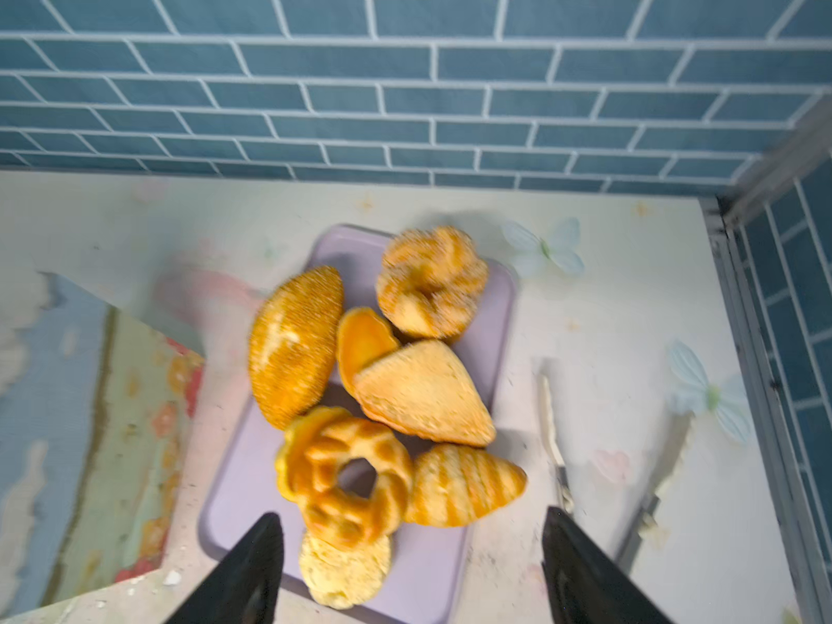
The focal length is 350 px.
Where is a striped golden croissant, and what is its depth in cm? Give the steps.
Location: (468, 482)
Opposite edges: (413, 480), (516, 498)
Size in the image = sqrt((516 - 413)**2 + (498 - 480)**2) = 105 px
Real size ~ 9.5 cm
Depth = focal length * real size / size in the image = 350 * 9.5 / 105 = 31.7 cm
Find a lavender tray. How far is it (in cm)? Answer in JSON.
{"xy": [416, 597], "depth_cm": 33.9}
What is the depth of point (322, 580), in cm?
30.4
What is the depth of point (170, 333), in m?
0.45
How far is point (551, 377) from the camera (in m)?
0.41
